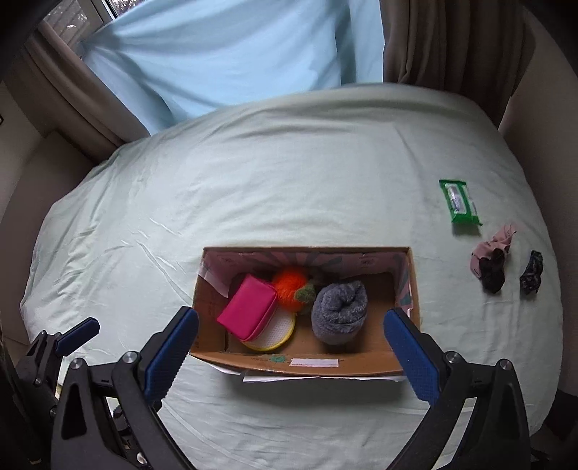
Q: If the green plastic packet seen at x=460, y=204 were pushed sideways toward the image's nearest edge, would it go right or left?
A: right
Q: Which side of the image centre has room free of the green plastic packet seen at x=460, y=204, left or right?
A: left
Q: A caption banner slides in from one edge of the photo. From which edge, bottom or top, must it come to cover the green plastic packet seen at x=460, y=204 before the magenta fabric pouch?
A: top
